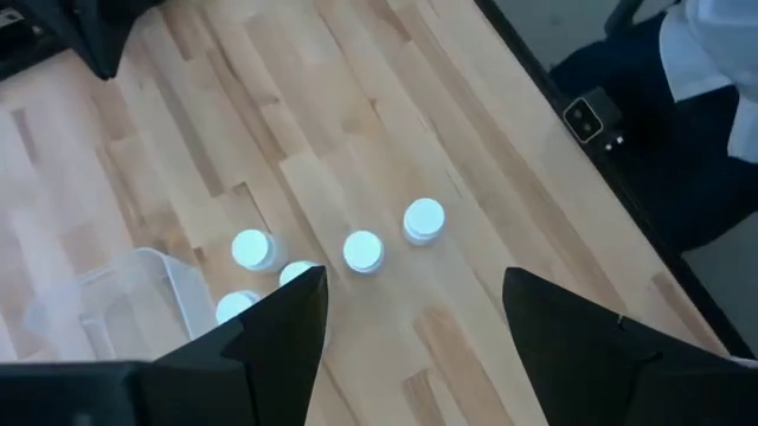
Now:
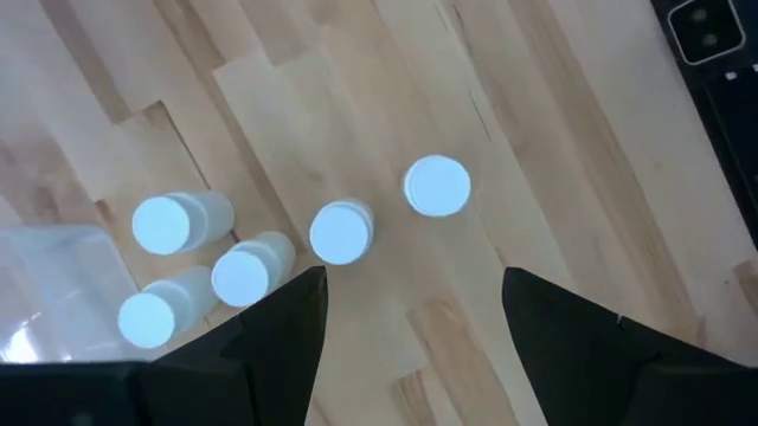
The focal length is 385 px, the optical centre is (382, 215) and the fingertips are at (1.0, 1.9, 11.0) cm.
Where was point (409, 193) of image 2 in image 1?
[407, 225]
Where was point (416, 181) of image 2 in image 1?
[410, 213]
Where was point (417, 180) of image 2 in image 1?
[411, 212]
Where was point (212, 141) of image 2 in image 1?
[276, 205]
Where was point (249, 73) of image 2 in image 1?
[302, 164]
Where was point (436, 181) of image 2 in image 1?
[423, 212]
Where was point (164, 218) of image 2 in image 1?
[253, 242]
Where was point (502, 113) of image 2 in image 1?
[468, 180]
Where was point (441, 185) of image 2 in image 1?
[426, 214]
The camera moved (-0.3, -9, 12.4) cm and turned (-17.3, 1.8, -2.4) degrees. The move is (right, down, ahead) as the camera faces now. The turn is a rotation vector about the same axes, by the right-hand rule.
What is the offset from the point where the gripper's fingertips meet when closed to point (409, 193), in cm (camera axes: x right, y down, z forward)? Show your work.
Same point in image 1: (407, 225)
Lens distortion: small
Corrected for the turn = (407, 225) rotated by (17.3, -1.8, 2.4) degrees = (398, 107)
Disparity in y = 107 - 193 = -86 px
Pixels from centre = 107 - 215 = -108 px
Depth = (focal length * move down - pixels from centre * move ahead) / disparity = (385 * (-9) - (-108) * 12.4) / (-86) = (-3465 - (-1339.2)) / (-86) = -2125.8 / (-86) = 24.7 cm
Right of the camera = (x - centre x) * depth / focal length = (409 - 382) * 24.7 / 385 = 1.7 cm
Down from the camera = (y - centre y) * depth / focal length = (193 - 215) * 24.7 / 385 = -1.4 cm
From the fingertips = (right, down, depth) - fingertips = (1.7, -1.4, 24.7) - (1.0, 1.9, 11.0) = (0.7, -3.3, 13.7) cm
Is that point where the fingertips would close? no
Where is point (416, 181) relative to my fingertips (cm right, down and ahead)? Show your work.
Same point in image 1: (410, 213)
Lens distortion: small
Corrected for the turn = (410, 213) rotated by (17.3, -1.8, 2.4) degrees = (401, 94)
Disparity in y = 94 - 181 = -87 px
Pixels from centre = 94 - 215 = -121 px
Depth = (focal length * move down - pixels from centre * move ahead) / disparity = (385 * (-9) - (-121) * 12.4) / (-87) = (-3465 - (-1500.4)) / (-87) = -1964.6 / (-87) = 22.6 cm
Right of the camera = (x - centre x) * depth / focal length = (416 - 382) * 22.6 / 385 = 2.0 cm
Down from the camera = (y - centre y) * depth / focal length = (181 - 215) * 22.6 / 385 = -2.0 cm
From the fingertips = (right, down, depth) - fingertips = (2.0, -2.0, 22.6) - (1.0, 1.9, 11.0) = (1.0, -3.9, 11.6) cm
Is that point where the fingertips would close? no
